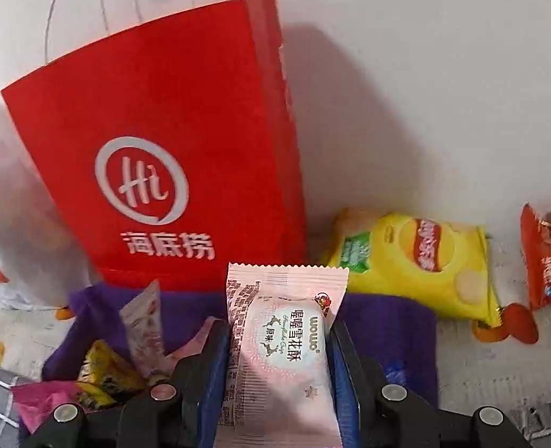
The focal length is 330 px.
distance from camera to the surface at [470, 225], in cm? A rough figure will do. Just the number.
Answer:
32
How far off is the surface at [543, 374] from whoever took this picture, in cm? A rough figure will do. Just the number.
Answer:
21
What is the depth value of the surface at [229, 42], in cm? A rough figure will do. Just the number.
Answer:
16
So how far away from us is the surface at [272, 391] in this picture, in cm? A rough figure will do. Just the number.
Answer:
9
